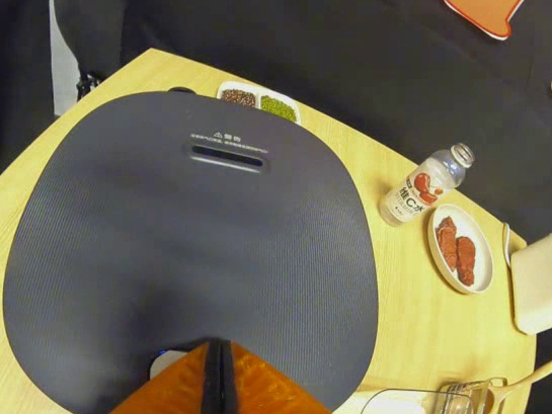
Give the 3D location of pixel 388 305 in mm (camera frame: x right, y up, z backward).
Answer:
(168, -156, -431)

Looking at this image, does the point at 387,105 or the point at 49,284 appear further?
the point at 387,105

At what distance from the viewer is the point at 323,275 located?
19.1 cm

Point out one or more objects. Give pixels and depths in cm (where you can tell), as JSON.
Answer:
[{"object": "dark grey rice cooker", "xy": [190, 247], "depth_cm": 16.7}, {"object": "pale button", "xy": [168, 356], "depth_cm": 13.2}, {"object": "wooden spoon", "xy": [520, 381]}]

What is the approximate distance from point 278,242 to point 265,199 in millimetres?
32

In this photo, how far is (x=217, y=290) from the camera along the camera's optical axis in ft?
0.53

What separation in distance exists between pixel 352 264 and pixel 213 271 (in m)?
0.09

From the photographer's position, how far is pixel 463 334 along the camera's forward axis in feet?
1.52

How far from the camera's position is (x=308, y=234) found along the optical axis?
0.663 ft

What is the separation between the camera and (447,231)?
559 mm

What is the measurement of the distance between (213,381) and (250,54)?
0.66 m

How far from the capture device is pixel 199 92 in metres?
0.55

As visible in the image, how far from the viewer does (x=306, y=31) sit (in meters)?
0.53

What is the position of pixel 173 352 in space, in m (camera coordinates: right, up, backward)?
(-0.046, -0.079, -0.134)

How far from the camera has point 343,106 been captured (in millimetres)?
652

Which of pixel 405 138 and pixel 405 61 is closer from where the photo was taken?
pixel 405 61

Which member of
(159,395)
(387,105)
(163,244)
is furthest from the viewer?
(387,105)

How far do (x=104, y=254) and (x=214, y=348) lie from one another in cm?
7.7
